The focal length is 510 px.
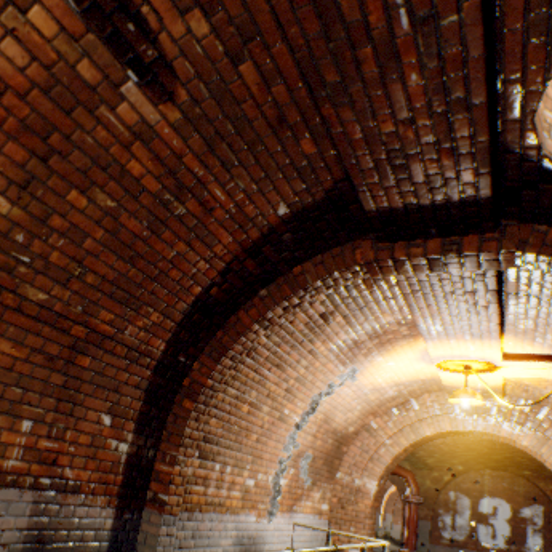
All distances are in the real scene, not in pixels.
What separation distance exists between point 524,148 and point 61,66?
263cm

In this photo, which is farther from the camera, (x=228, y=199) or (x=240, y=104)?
(x=228, y=199)

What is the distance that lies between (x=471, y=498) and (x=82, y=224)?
2296 centimetres

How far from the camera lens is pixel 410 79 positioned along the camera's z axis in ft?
9.51

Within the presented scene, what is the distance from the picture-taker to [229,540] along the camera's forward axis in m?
5.74

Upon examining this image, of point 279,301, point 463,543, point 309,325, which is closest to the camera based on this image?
point 279,301

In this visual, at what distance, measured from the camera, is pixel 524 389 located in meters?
8.48

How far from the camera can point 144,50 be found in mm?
2672

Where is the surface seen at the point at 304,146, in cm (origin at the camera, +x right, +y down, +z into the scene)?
(15, -80, 354)

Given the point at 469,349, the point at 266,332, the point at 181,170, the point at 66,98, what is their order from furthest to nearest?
the point at 469,349 → the point at 266,332 → the point at 181,170 → the point at 66,98

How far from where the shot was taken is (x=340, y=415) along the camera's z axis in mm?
8337

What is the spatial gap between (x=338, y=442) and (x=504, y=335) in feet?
11.9

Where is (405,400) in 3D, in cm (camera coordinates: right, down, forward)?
(228, 232, 961)

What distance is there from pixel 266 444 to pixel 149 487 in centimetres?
244

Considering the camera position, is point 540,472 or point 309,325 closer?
point 309,325

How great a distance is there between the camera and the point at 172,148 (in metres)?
3.19

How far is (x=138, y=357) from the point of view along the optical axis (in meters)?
4.05

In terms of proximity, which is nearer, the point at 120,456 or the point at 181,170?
the point at 181,170

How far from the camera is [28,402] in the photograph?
3136 mm

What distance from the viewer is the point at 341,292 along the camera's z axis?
541 centimetres

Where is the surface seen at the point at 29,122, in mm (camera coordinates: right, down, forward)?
(-1274, -781, 2597)

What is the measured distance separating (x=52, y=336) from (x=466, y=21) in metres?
2.81

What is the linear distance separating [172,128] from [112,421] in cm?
229
